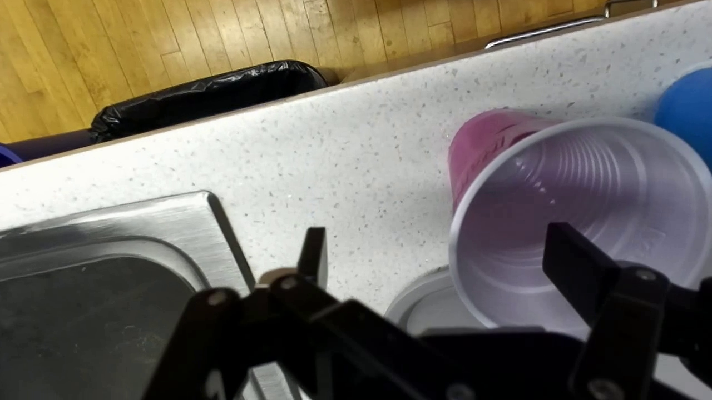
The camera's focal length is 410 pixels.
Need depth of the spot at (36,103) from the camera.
I'd estimate 1161 mm.
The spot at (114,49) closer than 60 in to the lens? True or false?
true
